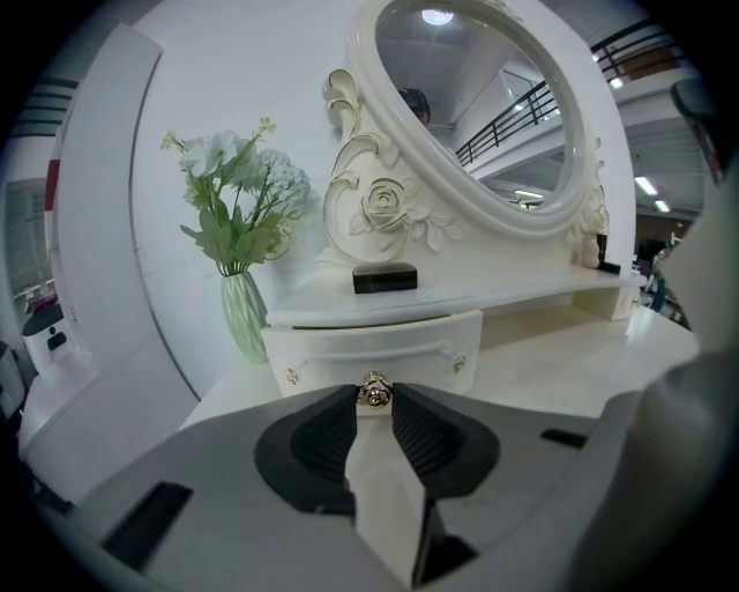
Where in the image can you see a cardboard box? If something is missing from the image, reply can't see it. can't see it
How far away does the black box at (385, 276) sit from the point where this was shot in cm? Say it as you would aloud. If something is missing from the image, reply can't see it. sixteen centimetres
